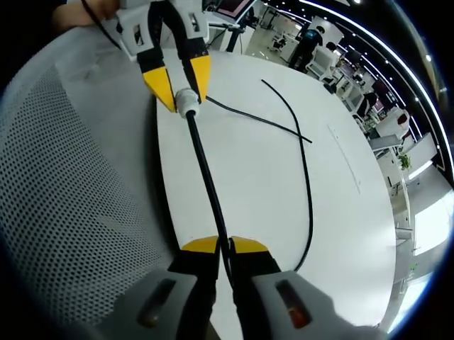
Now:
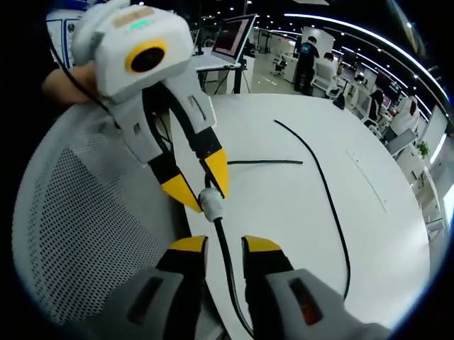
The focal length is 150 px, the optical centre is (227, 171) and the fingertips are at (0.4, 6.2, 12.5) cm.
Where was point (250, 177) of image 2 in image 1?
[229, 122]
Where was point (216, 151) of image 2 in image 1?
[203, 56]
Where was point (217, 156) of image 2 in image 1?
[202, 60]
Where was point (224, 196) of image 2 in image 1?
[201, 101]
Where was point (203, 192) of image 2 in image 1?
[182, 90]
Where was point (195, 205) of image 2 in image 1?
[170, 102]
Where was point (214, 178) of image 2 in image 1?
[195, 78]
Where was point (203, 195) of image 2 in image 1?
[180, 93]
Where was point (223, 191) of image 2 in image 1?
[200, 94]
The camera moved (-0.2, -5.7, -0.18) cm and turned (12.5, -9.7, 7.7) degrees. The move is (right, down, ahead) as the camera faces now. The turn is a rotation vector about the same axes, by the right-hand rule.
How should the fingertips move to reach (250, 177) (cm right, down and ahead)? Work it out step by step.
In image 1: (229, 122)
Lens distortion: too large to triangulate
Depth ~ 32.5 cm
Right of the camera = (x - centre x) * depth / focal length = (250 - 227) * 32.5 / 150 = 5.0 cm
Down from the camera = (y - centre y) * depth / focal length = (177 - 171) * 32.5 / 150 = 1.3 cm
From the fingertips = (right, down, depth) - fingertips = (5.0, 1.3, 32.5) - (0.4, 6.2, 12.5) = (4.6, -4.9, 20.0) cm
Is that point where the fingertips would close? no
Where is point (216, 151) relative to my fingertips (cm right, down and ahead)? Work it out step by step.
In image 1: (203, 56)
Lens distortion: too large to triangulate
Depth ~ 13.1 cm
Right of the camera = (x - centre x) * depth / focal length = (216 - 227) * 13.1 / 150 = -1.0 cm
Down from the camera = (y - centre y) * depth / focal length = (151 - 171) * 13.1 / 150 = -1.7 cm
From the fingertips = (right, down, depth) - fingertips = (-1.0, -1.7, 13.1) - (0.4, 6.2, 12.5) = (-1.4, -7.9, 0.6) cm
Is that point where the fingertips would close? no
